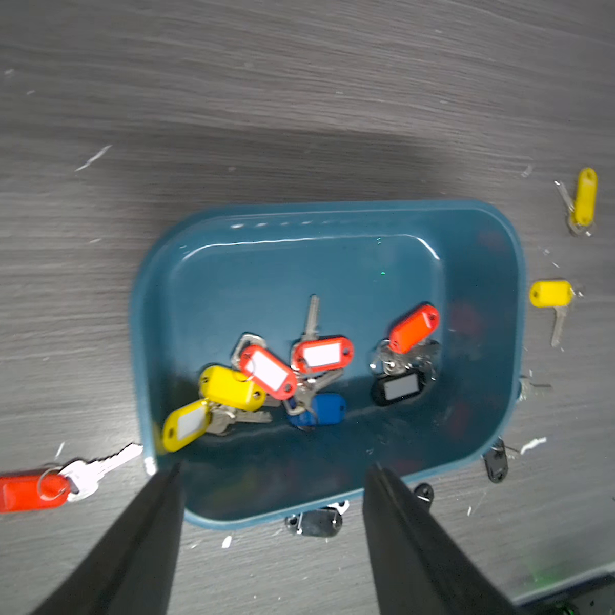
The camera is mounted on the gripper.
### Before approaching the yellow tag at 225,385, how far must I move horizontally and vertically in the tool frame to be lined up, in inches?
It's 1.0 in left and 2.5 in down.

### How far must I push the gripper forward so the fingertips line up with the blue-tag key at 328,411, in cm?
13.3 cm ahead.

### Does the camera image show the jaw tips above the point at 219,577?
Yes.

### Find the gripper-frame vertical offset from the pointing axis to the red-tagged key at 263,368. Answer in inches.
Shift 2.4 in down.

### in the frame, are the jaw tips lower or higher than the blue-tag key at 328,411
The jaw tips are lower in the frame.

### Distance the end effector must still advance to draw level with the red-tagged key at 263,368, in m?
Around 0.131 m to go.

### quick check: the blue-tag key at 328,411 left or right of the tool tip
Right, as far as I can tell.

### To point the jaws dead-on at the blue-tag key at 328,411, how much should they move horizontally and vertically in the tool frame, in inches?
You'd move 1.9 in right and 3.9 in down.

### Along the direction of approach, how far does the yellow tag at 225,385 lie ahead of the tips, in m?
Something like 0.119 m.

